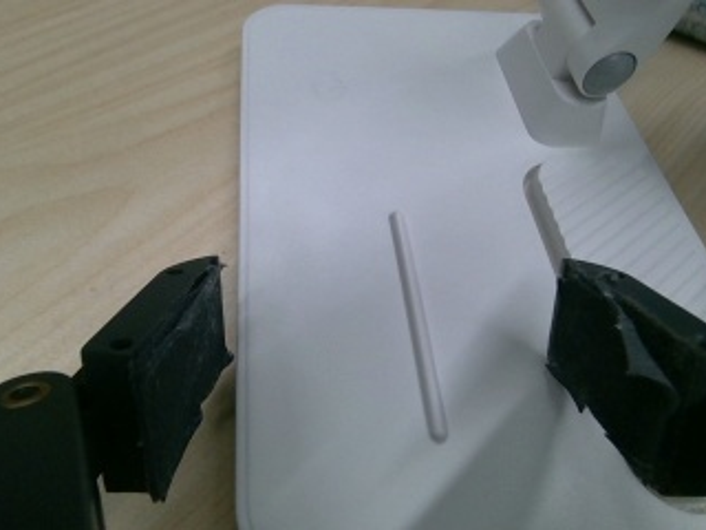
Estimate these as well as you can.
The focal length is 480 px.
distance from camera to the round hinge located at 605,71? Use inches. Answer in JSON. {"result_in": 5.7}
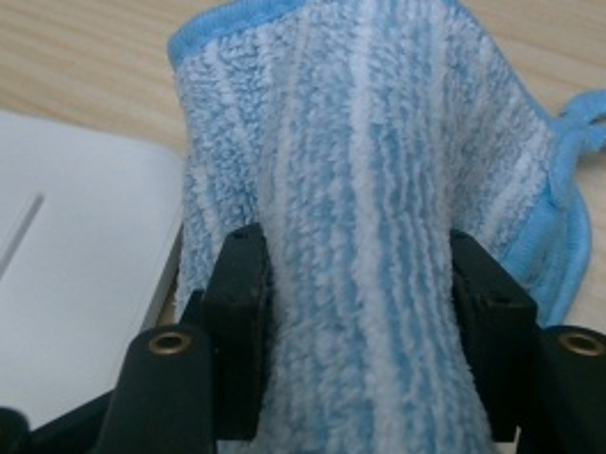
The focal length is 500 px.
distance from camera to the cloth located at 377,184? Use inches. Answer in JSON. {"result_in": 3.0}
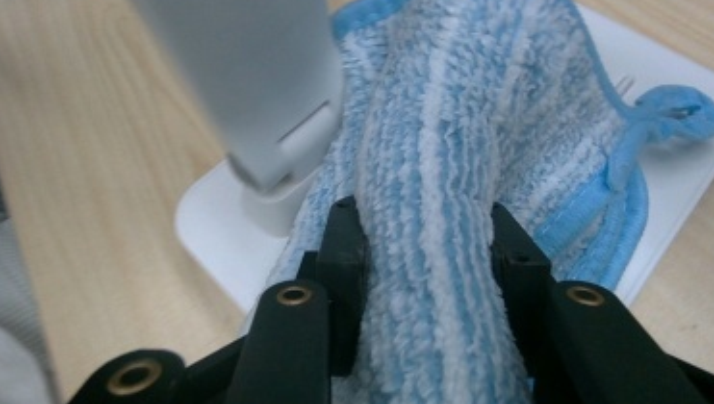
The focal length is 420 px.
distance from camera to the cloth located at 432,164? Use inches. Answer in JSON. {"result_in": 3.1}
